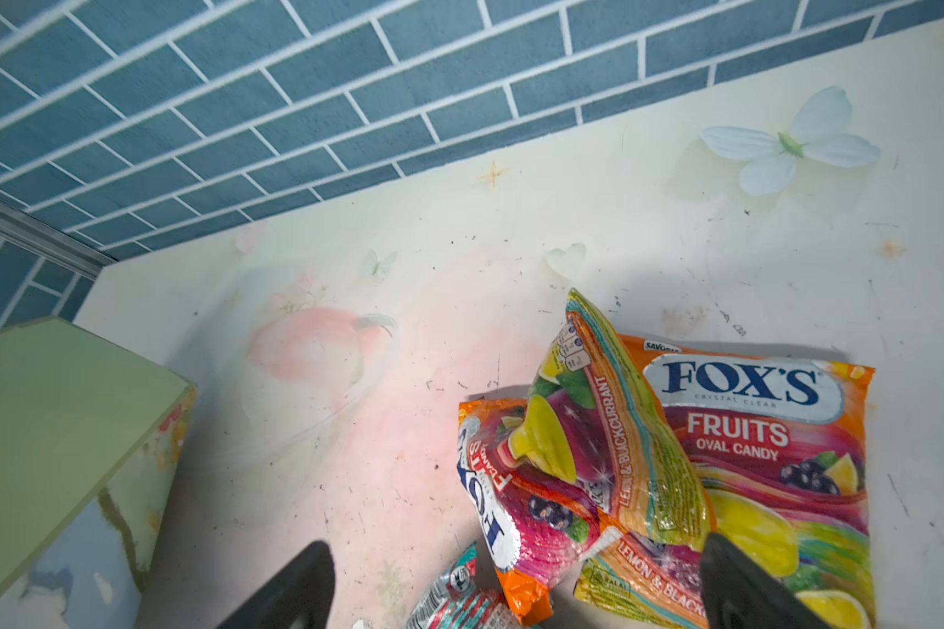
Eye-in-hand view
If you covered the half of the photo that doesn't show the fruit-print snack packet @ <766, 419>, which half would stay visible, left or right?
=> Right.
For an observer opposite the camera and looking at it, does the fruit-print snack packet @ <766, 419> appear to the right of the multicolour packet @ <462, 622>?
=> No.
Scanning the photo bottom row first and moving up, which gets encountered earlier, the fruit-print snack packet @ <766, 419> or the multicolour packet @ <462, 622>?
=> The multicolour packet.
